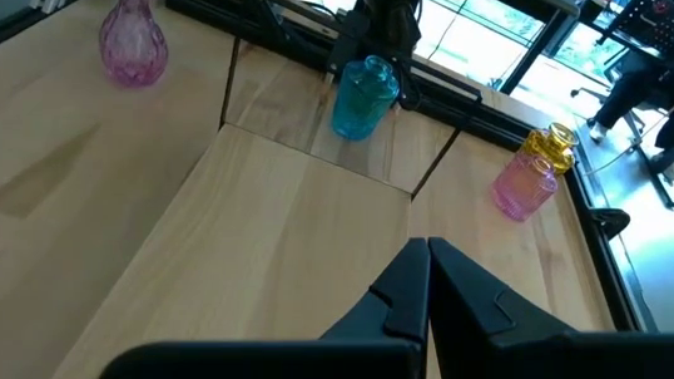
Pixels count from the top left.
Judging by the image, how wide do you think the teal blue vase seen at [367, 85] is? Measure in cm.
6.4 cm
depth of the pink vase seen at [134, 50]
Measure in cm.
39.3 cm
Looking at this photo, what's the depth of the teal blue vase seen at [367, 85]? Measure in cm.
47.2 cm
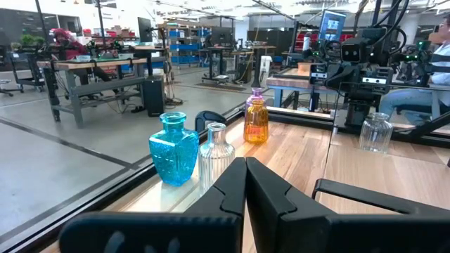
Judging by the image, how wide do you think the yellow vase seen at [256, 118] is? Measure in cm.
5.9 cm
depth of the yellow vase seen at [256, 118]
Measure in cm.
58.7 cm
Looking at this photo, what's the depth of the teal blue vase seen at [174, 143]? Measure in cm.
38.3 cm
